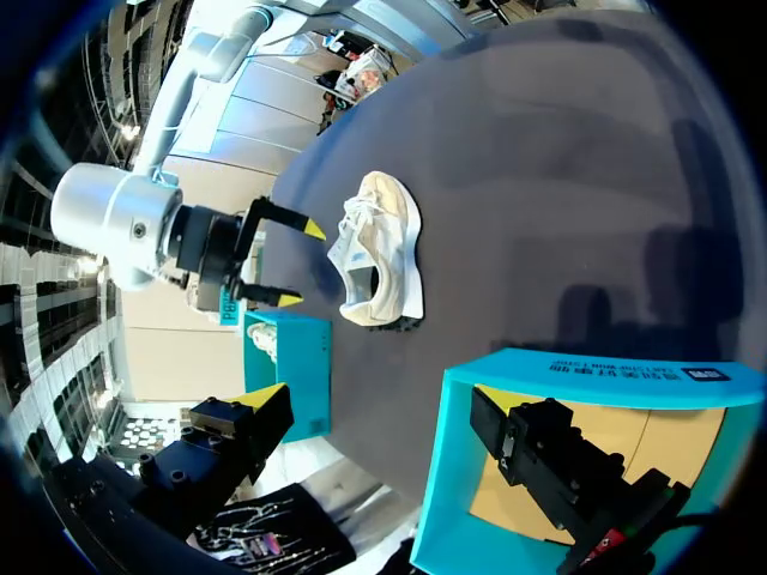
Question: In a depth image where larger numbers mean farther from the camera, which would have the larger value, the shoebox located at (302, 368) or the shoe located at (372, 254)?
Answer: The shoebox

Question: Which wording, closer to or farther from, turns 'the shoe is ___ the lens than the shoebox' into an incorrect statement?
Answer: Farther from

